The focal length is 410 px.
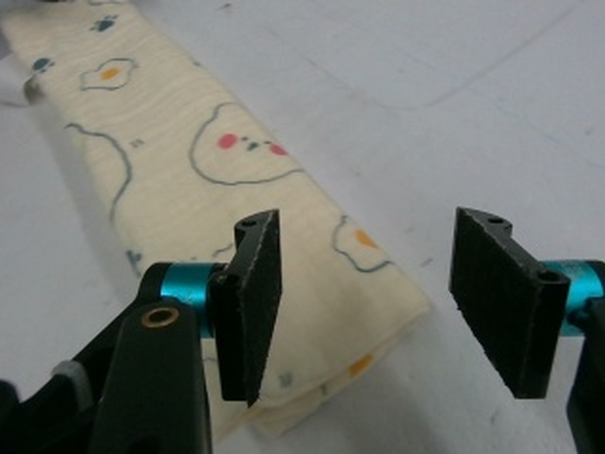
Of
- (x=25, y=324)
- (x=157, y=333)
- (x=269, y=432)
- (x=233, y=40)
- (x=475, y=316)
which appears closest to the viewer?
(x=157, y=333)

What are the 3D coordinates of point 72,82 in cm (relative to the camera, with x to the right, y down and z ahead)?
(-12.6, -7.9, 23.1)

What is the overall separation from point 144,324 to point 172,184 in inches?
4.51

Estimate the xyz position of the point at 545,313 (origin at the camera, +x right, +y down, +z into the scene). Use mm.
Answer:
(40, 14, 66)

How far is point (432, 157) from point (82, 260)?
0.154 meters

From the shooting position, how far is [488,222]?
0.088m

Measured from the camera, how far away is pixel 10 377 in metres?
0.157

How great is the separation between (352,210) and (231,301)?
98 millimetres

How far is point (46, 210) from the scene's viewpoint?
20.2 cm

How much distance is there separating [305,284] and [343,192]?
5.4cm

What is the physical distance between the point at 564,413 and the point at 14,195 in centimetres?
25.1

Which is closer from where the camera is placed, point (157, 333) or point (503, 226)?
point (157, 333)

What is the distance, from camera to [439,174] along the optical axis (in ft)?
0.530

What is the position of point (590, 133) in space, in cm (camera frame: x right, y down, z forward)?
(11.5, -3.7, 15.6)

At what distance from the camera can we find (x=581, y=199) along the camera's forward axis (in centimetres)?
14.2

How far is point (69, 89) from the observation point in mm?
228

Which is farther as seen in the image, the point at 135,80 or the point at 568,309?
the point at 135,80

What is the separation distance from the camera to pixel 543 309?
0.066 m

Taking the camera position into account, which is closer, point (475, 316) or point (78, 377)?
point (78, 377)

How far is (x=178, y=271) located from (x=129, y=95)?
164 mm

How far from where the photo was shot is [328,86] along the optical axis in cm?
20.6

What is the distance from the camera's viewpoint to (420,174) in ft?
0.537

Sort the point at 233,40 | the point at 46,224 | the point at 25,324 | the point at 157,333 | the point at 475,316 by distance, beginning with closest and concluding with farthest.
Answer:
the point at 157,333
the point at 475,316
the point at 25,324
the point at 46,224
the point at 233,40
